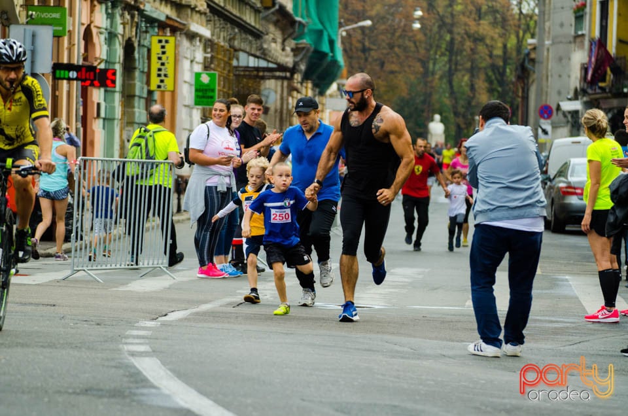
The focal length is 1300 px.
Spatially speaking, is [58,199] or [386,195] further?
[58,199]

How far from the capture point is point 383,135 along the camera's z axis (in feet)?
32.6

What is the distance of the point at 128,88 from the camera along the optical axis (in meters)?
34.9

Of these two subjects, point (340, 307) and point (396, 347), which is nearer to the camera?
point (396, 347)

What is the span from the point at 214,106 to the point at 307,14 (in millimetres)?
51078

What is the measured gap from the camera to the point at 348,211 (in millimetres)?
10078

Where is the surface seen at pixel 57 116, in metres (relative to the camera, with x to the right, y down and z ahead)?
(-5.66, -2.03, 28.61)

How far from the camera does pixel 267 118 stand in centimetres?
5738

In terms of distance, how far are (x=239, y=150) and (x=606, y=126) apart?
447 centimetres

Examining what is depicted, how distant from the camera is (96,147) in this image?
31.5 meters

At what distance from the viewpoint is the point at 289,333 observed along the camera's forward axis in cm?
902

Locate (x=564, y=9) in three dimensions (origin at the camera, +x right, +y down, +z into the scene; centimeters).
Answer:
(1314, -1042, 6812)

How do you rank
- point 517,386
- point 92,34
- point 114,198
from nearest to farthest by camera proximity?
point 517,386 → point 114,198 → point 92,34

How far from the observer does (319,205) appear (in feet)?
36.6

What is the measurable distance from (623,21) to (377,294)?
37.1 meters

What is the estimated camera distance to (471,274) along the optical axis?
27.8 feet

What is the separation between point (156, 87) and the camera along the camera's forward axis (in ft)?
118

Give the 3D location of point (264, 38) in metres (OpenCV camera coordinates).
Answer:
(-2.08, -7.12, 54.66)

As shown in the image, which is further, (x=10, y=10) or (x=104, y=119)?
(x=104, y=119)

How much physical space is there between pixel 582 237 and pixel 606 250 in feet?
48.0

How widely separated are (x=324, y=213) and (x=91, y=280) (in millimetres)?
3155

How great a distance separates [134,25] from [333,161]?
80.4 ft

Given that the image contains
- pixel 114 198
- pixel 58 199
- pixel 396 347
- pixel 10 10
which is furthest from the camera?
pixel 10 10
